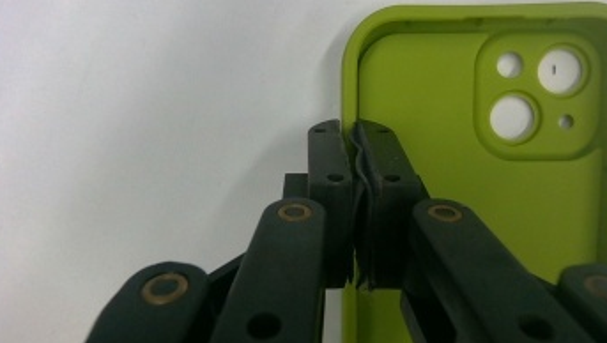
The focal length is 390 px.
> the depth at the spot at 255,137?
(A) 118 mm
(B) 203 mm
A
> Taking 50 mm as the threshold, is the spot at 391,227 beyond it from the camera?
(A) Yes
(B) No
A
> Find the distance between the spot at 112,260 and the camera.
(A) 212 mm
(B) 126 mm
B
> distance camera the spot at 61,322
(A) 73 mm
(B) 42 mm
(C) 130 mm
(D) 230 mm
C
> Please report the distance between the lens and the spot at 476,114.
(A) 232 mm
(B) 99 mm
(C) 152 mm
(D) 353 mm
B
